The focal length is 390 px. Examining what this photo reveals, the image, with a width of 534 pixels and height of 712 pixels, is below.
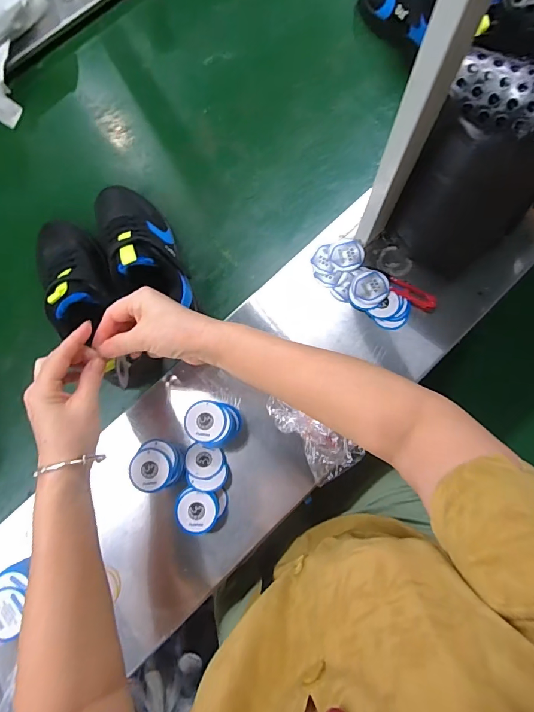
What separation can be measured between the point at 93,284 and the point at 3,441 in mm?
263

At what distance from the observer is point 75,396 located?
35.7 cm

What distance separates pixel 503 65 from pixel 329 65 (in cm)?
38.2

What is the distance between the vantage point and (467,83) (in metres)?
0.358

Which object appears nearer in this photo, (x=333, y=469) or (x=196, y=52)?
(x=333, y=469)

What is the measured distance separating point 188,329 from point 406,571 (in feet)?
0.847

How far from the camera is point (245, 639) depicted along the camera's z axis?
303mm

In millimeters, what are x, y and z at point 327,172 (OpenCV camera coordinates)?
(96, -290, 610)

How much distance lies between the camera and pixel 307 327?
29.41 inches

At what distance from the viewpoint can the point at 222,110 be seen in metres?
0.634

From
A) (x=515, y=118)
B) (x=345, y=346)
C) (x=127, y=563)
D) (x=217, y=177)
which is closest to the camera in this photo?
(x=515, y=118)

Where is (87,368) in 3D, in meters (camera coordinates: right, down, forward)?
(-0.178, 0.012, 0.383)

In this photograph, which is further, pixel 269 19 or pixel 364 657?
pixel 269 19

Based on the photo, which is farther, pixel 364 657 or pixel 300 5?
pixel 300 5

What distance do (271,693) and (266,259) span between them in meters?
0.486

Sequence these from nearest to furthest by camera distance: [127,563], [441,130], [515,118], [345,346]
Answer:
[515,118], [441,130], [127,563], [345,346]

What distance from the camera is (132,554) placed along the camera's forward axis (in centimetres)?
47.3

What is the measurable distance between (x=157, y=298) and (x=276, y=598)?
0.293 m

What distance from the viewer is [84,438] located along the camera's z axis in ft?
1.149

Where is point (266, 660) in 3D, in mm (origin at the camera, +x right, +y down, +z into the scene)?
(-1, 229, 290)

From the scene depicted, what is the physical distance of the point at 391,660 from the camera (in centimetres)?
22.5

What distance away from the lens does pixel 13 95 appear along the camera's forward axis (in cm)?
62.5

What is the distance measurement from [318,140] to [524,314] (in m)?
1.135
